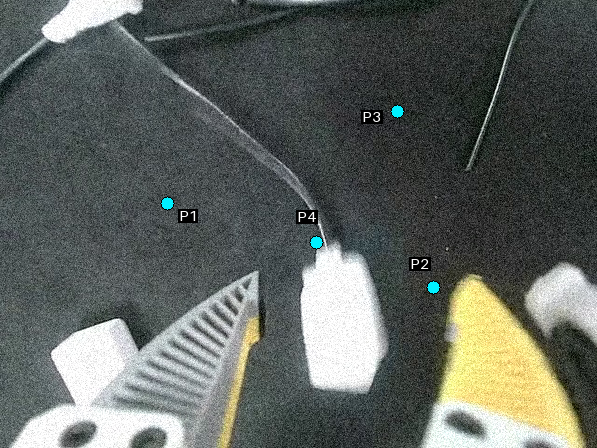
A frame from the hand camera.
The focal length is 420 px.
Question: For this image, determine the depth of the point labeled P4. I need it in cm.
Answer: 20.5

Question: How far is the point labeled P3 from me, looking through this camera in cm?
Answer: 19.2

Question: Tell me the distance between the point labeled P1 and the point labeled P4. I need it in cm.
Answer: 7.3

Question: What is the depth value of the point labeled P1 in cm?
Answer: 19.9

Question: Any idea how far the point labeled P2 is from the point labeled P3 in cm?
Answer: 8.7

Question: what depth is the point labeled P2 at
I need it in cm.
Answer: 21.0

